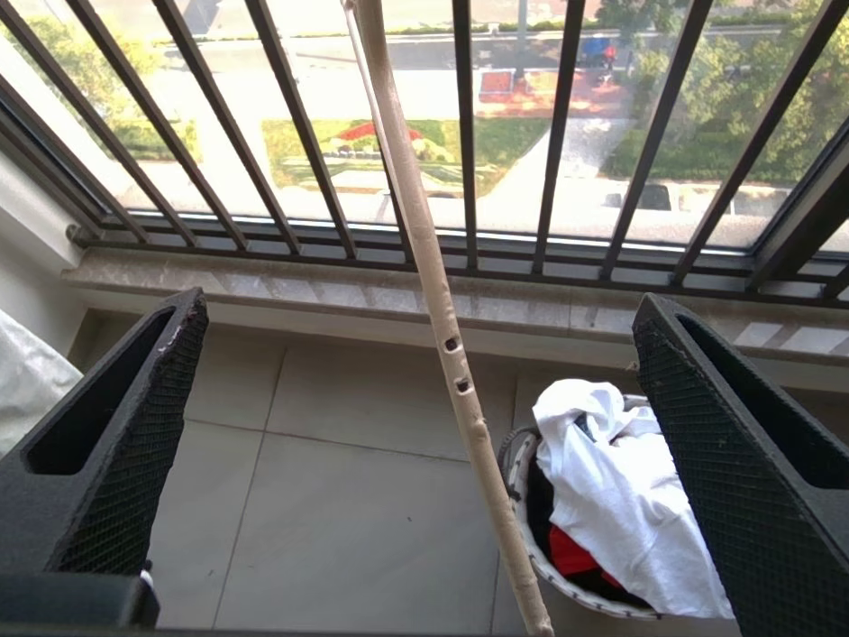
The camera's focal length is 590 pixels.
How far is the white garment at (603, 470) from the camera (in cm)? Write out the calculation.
True span ≈ 38.3 cm
Edge pixels: (568, 379), (659, 612)
Span in pixels = sqrt((659 - 568)^2 + (612 - 379)^2) = 250 px
Depth = focal length * true span / span in pixels = 590 * 38.3 / 250 = 90.4 cm
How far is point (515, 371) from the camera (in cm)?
144.8
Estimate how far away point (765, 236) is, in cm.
106.0
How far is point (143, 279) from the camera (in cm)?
142.6
